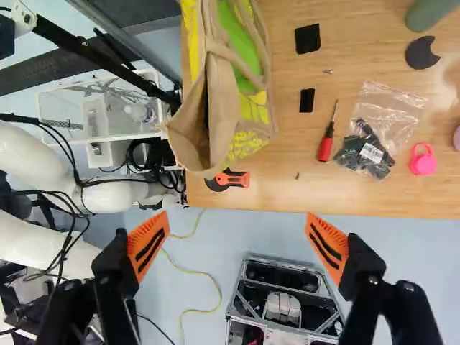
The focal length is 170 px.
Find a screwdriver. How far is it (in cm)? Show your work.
Location: (325, 147)
Opposite edges: (321, 161), (337, 99)
Size in the image = √((337 - 321)² + (161 - 99)²) = 64 px
True size ≈ 16.7 cm
Distance = focal length × true size / size in the image = 170 × 16.7 / 64 = 44.4 cm
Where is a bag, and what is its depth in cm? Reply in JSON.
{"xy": [223, 123], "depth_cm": 25.5}
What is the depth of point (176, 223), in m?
1.333
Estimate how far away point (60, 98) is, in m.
0.635
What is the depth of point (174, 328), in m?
1.486
